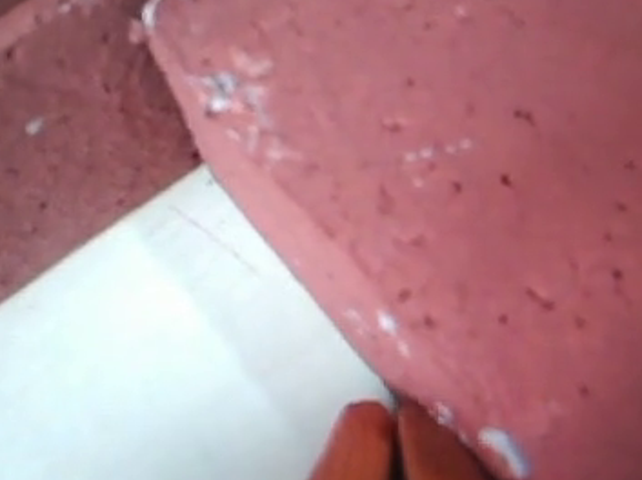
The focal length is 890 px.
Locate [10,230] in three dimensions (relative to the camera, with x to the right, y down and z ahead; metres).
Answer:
(-0.042, -0.001, 0.126)

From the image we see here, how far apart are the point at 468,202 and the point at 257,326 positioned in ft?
0.17

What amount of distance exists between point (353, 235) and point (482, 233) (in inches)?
0.54

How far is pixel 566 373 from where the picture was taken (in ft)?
0.29

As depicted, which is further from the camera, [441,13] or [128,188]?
[128,188]

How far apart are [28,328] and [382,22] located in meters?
0.07

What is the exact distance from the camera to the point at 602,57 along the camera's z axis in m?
0.10

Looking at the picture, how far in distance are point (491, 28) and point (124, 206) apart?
2.64 inches

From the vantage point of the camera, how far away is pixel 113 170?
0.431 feet

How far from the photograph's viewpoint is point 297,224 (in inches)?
4.14

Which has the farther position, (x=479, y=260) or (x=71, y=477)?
(x=71, y=477)

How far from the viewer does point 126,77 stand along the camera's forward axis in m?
0.12

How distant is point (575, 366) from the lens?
87mm

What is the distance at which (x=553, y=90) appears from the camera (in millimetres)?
97

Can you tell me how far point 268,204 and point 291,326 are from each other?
3.0 centimetres

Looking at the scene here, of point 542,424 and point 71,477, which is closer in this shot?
point 542,424

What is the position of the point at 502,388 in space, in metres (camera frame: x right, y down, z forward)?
(0.018, 0.015, 0.088)

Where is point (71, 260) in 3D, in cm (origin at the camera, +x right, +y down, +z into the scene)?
(-3.8, 0.3, 14.2)

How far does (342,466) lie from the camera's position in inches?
3.80

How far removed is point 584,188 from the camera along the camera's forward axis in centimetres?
9.3

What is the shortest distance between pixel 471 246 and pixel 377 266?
0.01m
